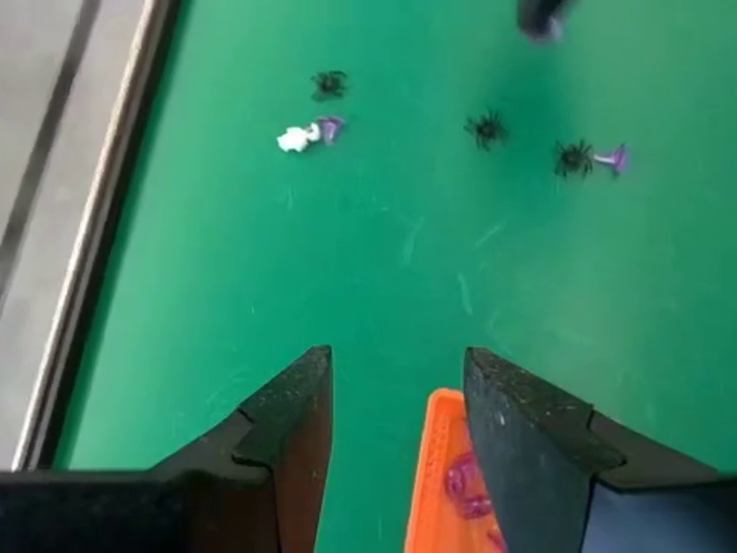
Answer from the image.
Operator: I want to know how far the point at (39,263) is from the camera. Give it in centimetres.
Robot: 147.2
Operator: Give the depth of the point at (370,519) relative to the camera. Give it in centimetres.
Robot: 35.4
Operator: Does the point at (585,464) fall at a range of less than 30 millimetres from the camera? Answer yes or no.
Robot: No.
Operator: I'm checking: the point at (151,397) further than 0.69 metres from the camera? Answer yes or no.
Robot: No.
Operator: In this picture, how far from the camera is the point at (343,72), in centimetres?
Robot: 43.7
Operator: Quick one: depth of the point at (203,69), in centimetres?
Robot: 46.8
